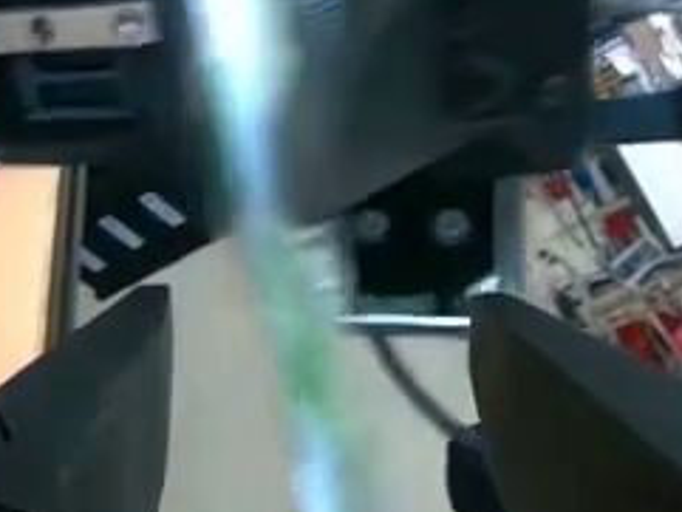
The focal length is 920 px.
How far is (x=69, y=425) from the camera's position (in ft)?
0.232

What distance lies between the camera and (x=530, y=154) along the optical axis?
0.525 feet

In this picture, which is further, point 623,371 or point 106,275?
point 106,275

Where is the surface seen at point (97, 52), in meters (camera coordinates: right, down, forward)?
(-0.052, -0.043, 0.187)

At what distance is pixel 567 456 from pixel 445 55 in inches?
2.74

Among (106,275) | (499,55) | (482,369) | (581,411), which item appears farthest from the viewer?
(106,275)

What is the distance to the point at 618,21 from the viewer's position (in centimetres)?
15.9

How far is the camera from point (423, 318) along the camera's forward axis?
0.211m

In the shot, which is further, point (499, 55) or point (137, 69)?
point (137, 69)

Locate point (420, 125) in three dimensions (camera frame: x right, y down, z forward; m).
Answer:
(0.011, -0.018, 0.129)

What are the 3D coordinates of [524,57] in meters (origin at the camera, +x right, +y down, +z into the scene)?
(0.030, -0.033, 0.151)

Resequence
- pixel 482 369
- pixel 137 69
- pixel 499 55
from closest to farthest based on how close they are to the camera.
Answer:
pixel 482 369
pixel 499 55
pixel 137 69

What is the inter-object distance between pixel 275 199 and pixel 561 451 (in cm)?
3.9

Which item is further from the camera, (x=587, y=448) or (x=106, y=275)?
(x=106, y=275)

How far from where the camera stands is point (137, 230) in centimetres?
75.2

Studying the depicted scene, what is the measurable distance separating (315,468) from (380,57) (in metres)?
0.054

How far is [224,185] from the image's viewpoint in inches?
4.06

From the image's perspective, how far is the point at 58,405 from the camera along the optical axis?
0.074 metres

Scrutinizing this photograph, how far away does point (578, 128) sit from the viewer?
15.8 cm

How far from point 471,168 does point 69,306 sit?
35.6cm

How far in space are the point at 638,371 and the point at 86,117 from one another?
0.138m

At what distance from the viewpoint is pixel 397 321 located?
0.699 feet

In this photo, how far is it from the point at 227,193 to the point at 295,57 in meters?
0.017
